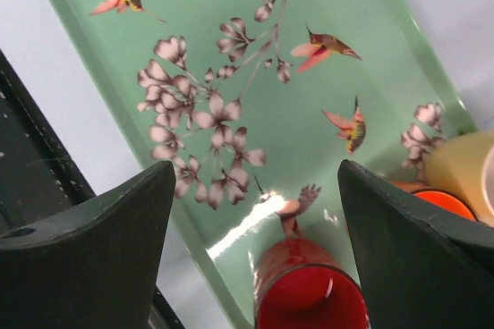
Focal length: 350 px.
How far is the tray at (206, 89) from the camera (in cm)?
35.2
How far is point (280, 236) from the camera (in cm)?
34.8
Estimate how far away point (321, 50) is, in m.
0.357
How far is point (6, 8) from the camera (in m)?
0.348
